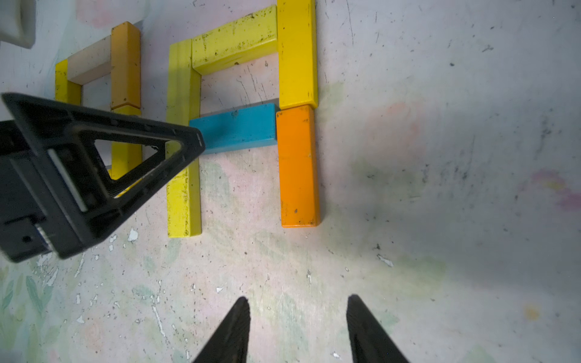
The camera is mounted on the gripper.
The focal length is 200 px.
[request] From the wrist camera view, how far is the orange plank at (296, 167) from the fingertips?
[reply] about 3.6 in
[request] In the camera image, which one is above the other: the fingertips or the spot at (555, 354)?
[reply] the fingertips
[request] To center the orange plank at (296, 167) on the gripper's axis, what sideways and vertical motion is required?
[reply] 0.1 in right; 1.2 in up
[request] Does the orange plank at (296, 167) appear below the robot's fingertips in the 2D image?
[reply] no
